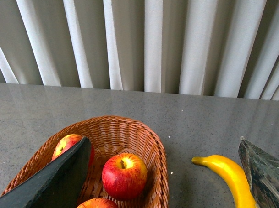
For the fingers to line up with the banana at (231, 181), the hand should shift 0.148 metres right.
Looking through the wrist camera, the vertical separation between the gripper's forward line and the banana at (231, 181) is 0.219 metres down.
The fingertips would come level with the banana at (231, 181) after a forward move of 0.140 metres.
